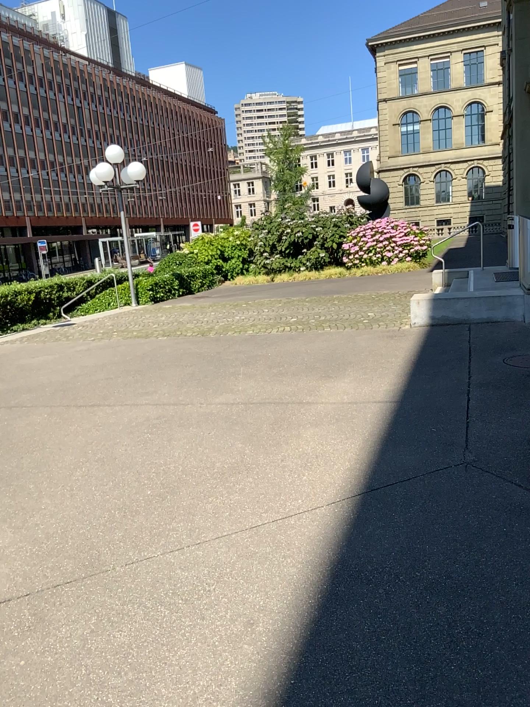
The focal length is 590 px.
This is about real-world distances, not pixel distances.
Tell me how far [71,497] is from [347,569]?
74.5 inches

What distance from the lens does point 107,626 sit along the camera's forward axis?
2.43 meters

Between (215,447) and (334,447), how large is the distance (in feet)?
2.92

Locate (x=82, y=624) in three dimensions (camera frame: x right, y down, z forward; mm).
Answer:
(-757, 1164, 2465)

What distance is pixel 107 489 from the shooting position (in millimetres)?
3775

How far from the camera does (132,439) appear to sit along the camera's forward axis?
4770mm

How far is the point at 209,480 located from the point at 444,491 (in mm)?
1447

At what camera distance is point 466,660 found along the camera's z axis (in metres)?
2.07

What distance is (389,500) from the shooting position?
3.29 m

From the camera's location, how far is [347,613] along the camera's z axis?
2.38 metres

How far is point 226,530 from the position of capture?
3.13m

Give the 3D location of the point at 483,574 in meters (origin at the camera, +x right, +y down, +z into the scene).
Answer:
(0.94, 0.98, 2.53)

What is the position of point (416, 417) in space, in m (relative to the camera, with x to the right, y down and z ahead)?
(1.20, 0.56, 4.63)

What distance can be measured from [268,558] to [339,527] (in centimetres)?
44

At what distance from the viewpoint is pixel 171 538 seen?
10.1 ft

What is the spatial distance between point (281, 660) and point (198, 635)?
0.37 meters

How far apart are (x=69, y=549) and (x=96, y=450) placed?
156cm

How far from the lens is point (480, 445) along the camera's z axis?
3947 mm
